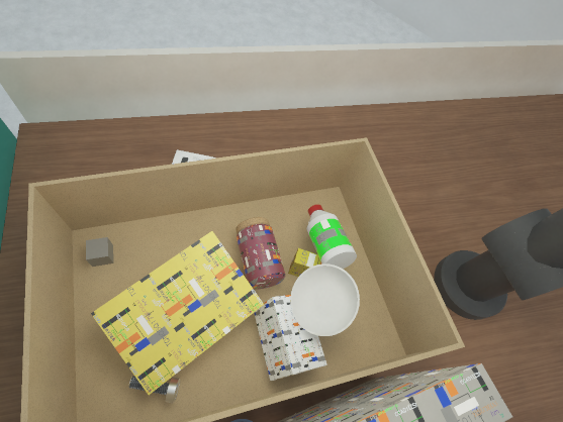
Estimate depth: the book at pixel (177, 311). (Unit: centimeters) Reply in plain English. From the lens, the book at pixel (177, 311) is about 56.6 cm away.
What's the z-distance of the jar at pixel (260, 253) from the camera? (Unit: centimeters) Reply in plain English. Judging by eye, the jar at pixel (260, 253) is 65.6 cm from the camera.
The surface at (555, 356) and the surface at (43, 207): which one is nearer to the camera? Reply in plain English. Comparing the surface at (555, 356) with the surface at (43, 207), the nearer to the camera is the surface at (43, 207).
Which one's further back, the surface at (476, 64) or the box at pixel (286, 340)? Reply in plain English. Of the pair the surface at (476, 64) and the box at pixel (286, 340), the one farther out is the surface at (476, 64).
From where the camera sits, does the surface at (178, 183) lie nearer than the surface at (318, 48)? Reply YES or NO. YES.
